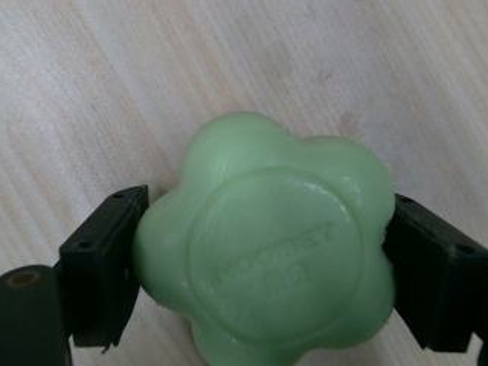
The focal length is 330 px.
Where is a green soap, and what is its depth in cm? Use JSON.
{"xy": [261, 260], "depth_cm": 6.2}
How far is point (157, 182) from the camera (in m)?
0.106
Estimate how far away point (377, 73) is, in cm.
10.5
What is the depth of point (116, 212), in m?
0.076
